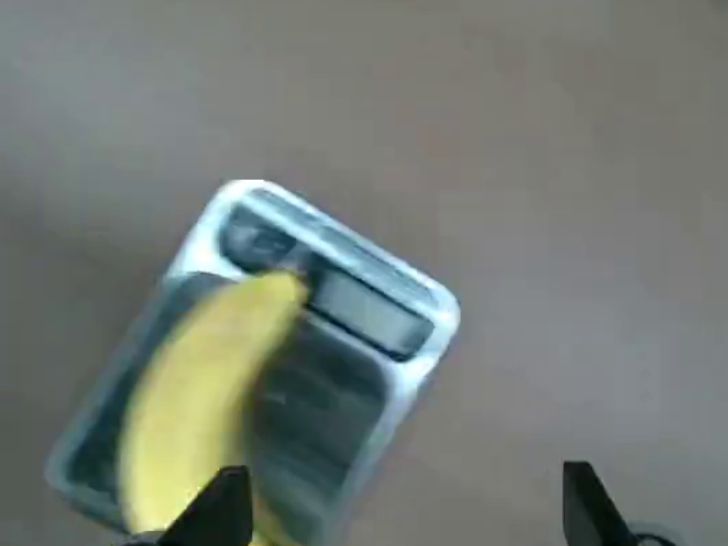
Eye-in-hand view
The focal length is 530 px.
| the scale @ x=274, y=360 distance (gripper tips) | 161 millimeters |
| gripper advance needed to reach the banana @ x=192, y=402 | 103 millimeters |
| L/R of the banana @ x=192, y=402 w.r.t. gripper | left |
